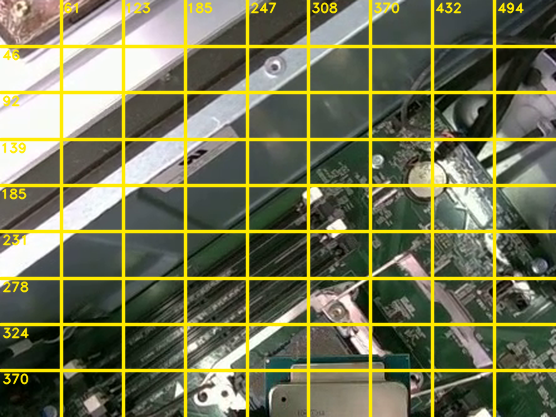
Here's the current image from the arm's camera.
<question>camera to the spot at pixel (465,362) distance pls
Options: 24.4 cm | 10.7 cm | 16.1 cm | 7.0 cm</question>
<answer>24.4 cm</answer>
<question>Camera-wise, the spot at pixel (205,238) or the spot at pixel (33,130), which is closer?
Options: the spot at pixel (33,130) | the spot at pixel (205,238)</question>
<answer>the spot at pixel (205,238)</answer>
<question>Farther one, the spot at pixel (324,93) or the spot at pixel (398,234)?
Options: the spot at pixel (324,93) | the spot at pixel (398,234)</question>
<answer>the spot at pixel (398,234)</answer>
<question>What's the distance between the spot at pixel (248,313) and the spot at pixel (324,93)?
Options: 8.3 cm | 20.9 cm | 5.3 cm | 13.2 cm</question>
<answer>13.2 cm</answer>
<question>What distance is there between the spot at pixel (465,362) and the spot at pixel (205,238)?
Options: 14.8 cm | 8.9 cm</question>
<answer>14.8 cm</answer>
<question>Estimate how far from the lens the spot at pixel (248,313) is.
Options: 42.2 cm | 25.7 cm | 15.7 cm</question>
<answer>25.7 cm</answer>
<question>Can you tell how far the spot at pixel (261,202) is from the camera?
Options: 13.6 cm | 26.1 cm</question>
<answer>26.1 cm</answer>
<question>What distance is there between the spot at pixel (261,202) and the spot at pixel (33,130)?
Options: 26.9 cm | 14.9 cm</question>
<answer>14.9 cm</answer>
